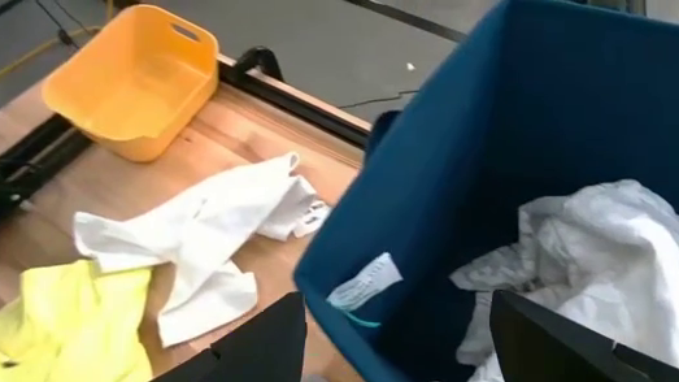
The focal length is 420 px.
depth from camera for the white cloth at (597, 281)
[m] Round it.
=> 0.30
Is the white cloth left or right of the robot hand?
=> right
